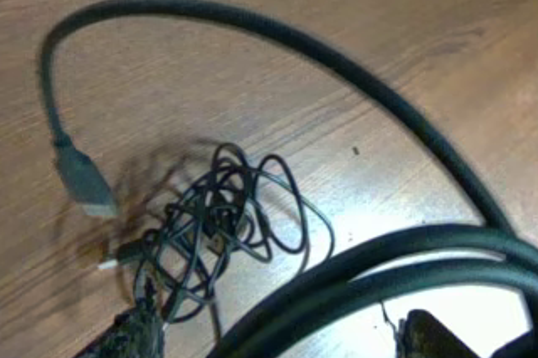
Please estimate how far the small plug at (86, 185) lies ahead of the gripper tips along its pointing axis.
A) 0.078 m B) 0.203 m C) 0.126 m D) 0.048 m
B
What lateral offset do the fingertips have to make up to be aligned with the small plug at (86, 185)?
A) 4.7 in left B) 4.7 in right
A
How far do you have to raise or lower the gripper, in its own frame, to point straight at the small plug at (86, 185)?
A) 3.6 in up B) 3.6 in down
B
